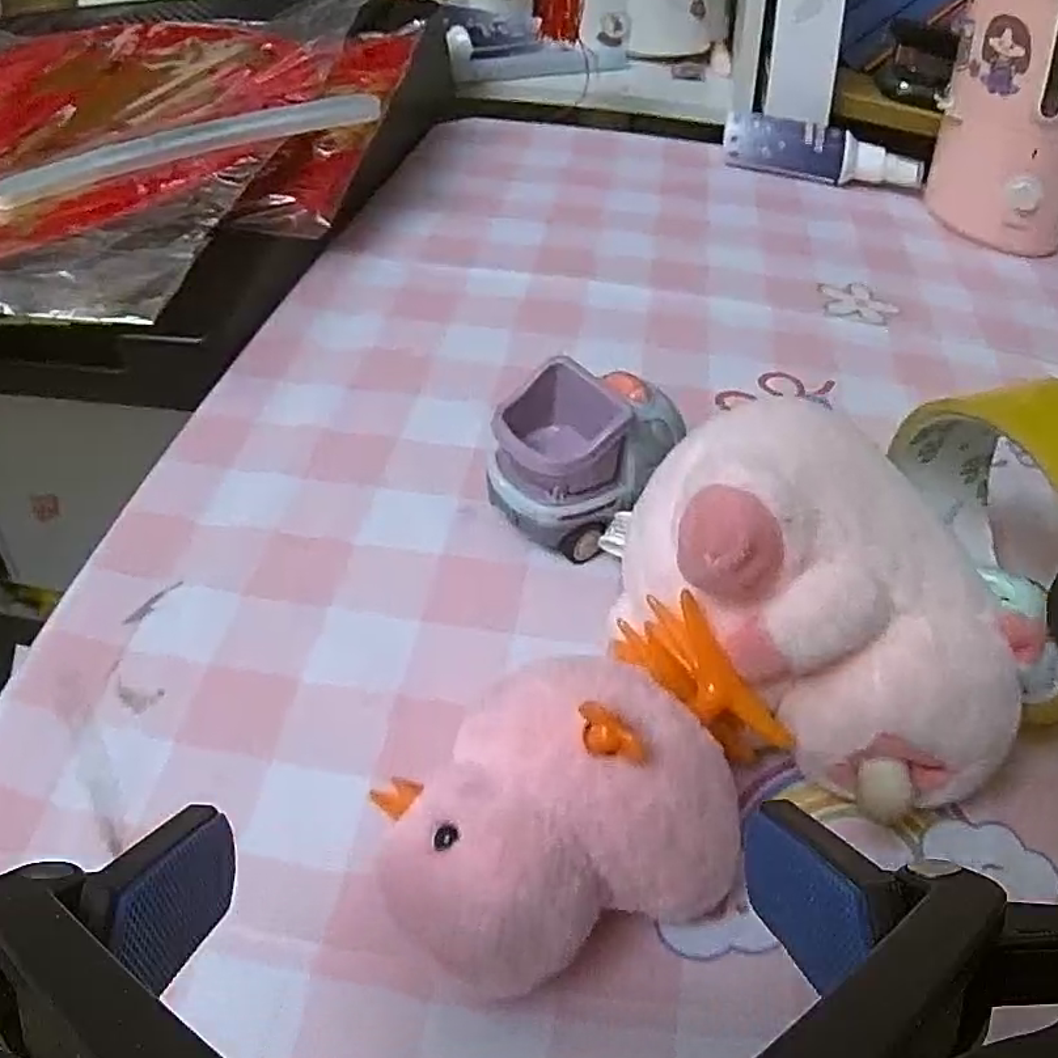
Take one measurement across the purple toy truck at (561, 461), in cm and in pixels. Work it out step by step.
Actual size: about 5.6 cm
Endpoints: (515, 524), (628, 372)
Apparent size = sqrt((628 - 515)^2 + (524 - 372)^2) = 189 px
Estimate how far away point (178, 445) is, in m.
0.33
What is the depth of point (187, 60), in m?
0.47
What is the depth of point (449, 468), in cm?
31.7
